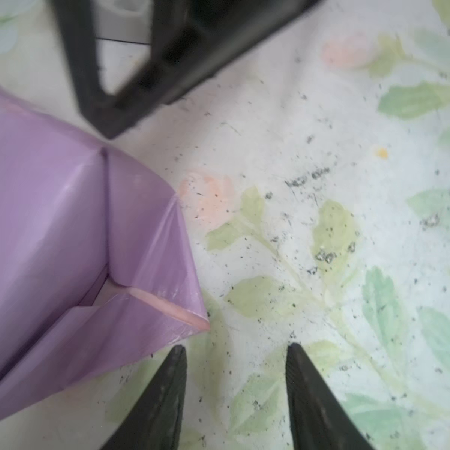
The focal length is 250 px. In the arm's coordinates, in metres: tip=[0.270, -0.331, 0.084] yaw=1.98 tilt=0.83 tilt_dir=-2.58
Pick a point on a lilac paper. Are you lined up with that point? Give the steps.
Lilac paper: pixel (20, 208)
Where the gripper would land if lowered vertically: (252, 344)
Error right in the picture ≈ -0.094 m
Error up in the picture ≈ 0.057 m
Picture right, in the arm's axes = (cos(yaw), sin(yaw)) = (cos(1.98), sin(1.98)) = (-0.398, 0.917)
Picture up, in the arm's axes = (-sin(yaw), cos(yaw)) = (-0.917, -0.398)
Move = error right × picture right + error up × picture up = -0.094 × (-0.398, 0.917) + 0.057 × (-0.917, -0.398) = (-0.015, -0.109) m
Goal = tip + move = (0.270, -0.331) + (-0.015, -0.109) = (0.255, -0.440) m
Distance to move = √((-0.015)² + (-0.109)²) = 0.110 m
Lined up (within 0.02 m)? 0.110 ≥ 0.02, so no
